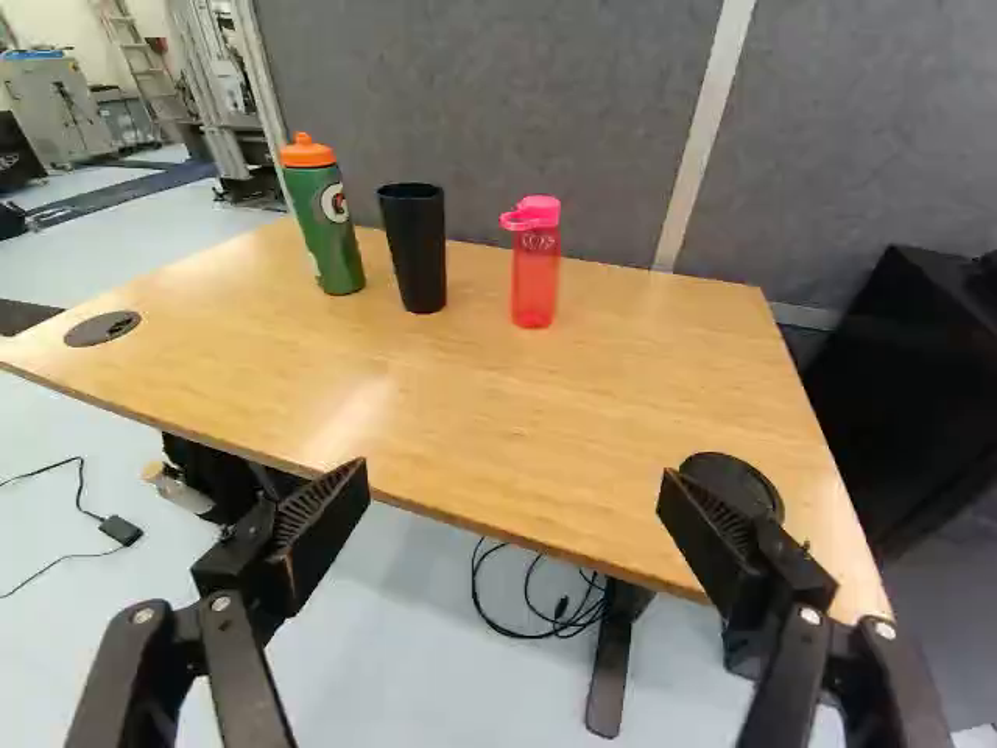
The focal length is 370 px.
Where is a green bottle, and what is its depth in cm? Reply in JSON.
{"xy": [323, 223], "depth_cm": 54.5}
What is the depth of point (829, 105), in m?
0.542
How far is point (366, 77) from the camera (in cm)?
70.5
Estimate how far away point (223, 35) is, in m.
4.453
